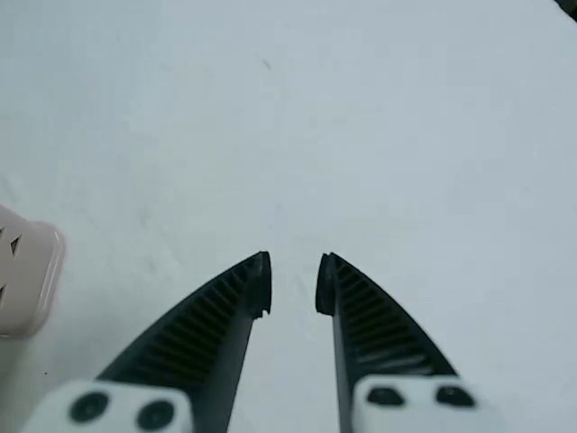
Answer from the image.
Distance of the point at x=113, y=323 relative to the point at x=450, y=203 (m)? 0.25 m or so.
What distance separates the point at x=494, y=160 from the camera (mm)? 315 mm.
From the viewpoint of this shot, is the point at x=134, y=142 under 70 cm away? yes
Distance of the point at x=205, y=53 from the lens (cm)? The depth is 32 cm.
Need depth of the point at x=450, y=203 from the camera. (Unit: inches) It's 12 in away.
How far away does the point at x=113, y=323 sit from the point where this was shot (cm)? Estimated at 26 cm.
